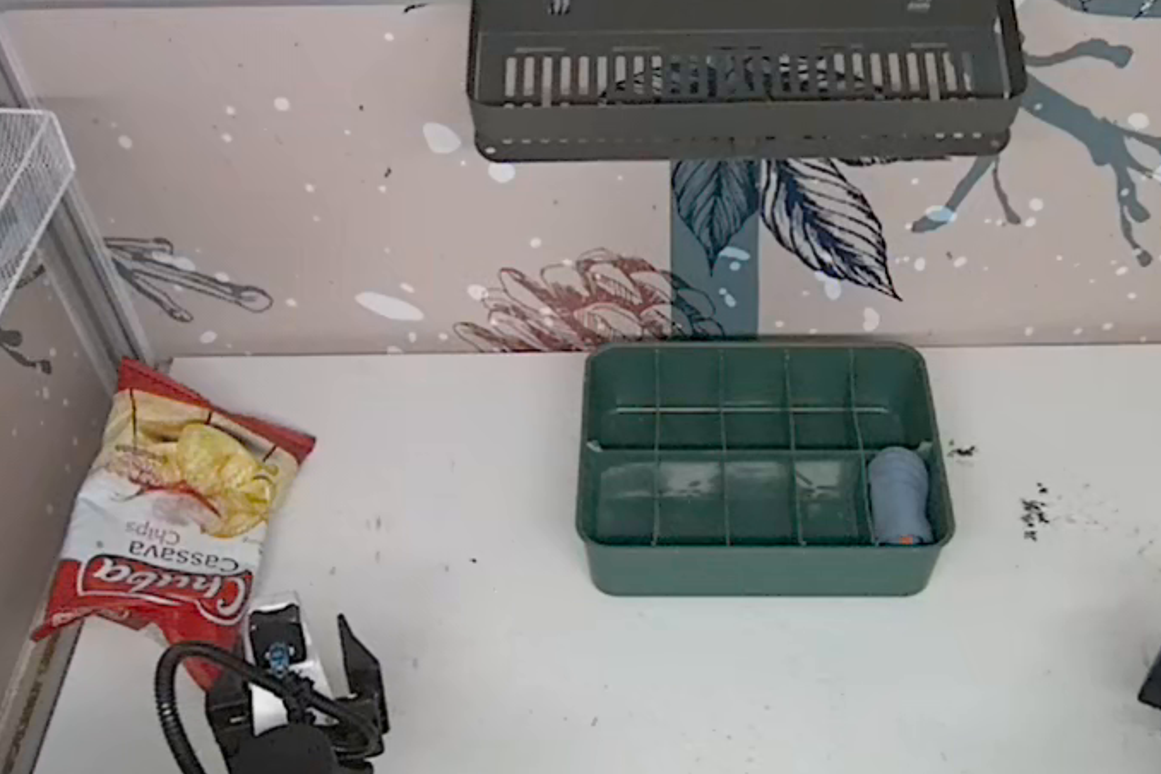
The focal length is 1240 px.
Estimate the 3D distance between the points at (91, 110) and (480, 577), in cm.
51.4
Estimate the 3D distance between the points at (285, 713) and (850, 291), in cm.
69.0
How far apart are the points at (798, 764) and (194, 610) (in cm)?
48.8
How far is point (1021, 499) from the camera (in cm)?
112.2
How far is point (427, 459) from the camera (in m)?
1.145
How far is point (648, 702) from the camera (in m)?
0.990
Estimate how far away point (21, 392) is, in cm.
111.1
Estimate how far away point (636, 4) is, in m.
0.950
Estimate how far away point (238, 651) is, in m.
0.870
